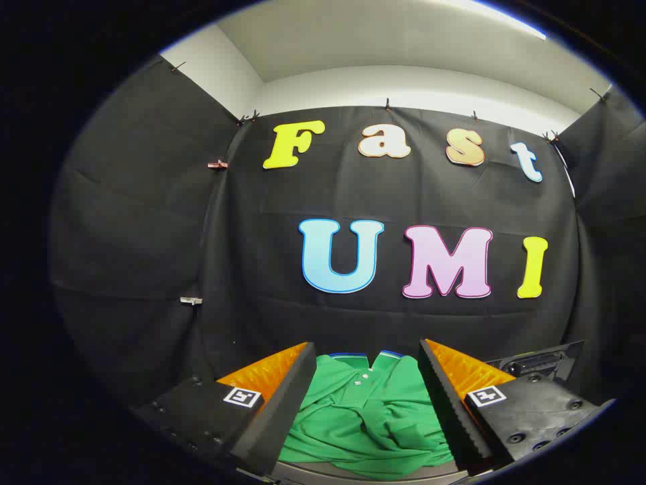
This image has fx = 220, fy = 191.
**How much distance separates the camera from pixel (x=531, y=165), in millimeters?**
626

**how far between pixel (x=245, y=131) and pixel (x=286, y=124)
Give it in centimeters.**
25.5

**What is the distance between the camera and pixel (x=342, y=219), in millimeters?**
832

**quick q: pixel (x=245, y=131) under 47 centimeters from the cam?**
no

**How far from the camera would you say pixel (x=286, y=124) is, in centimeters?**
94.3

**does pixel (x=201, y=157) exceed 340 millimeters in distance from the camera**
yes

